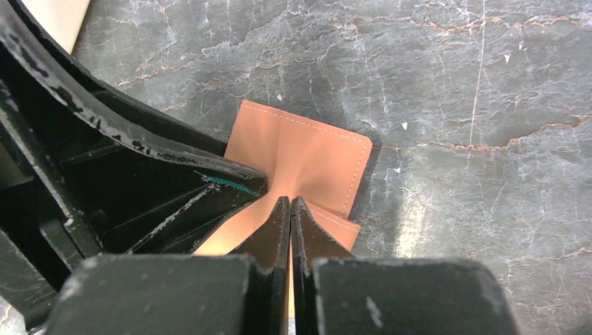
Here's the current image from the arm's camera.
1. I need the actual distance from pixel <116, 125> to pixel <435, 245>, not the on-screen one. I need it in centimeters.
Approximately 15.3 cm
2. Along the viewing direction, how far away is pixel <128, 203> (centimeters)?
Approximately 10.7 cm
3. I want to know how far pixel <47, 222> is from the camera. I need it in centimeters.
Approximately 8.2 cm
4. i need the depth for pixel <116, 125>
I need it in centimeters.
Approximately 8.5 cm
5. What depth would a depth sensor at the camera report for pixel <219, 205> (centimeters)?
Approximately 14.0 cm
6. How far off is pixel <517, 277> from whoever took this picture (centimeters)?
Approximately 14.7 cm
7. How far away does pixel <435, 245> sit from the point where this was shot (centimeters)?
Approximately 15.7 cm
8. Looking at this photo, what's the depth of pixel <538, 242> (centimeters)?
Approximately 14.5 cm
